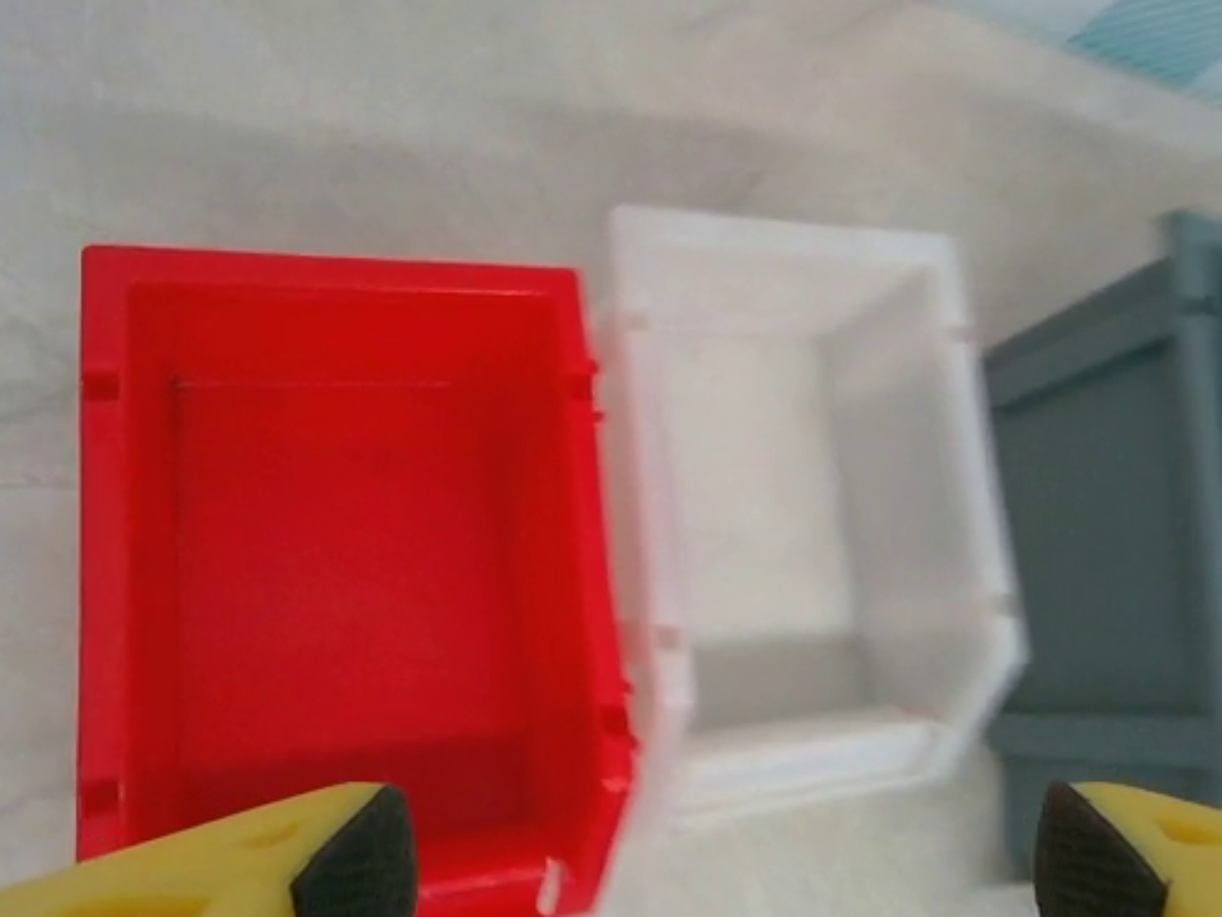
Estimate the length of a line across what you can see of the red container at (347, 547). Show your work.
True span ≈ 11.7 cm
Edges: (82, 592), (608, 598)
Span in pixels = √((608 − 82)² + (598 − 592)²) = 526 px
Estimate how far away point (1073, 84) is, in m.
0.484
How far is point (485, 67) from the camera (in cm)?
35.6
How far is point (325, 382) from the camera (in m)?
0.303
